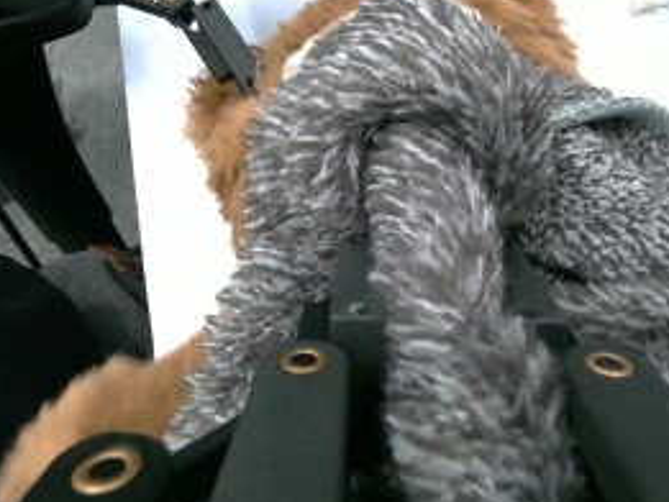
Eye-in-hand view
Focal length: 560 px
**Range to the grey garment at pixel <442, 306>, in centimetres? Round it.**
7 cm

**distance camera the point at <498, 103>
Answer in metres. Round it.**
0.09 m

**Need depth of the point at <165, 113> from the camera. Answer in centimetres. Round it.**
32 cm

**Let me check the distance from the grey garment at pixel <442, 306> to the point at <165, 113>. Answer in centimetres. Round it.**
28 cm

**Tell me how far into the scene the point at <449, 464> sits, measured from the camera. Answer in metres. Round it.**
0.06 m

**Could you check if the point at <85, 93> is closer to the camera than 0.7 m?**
Nope

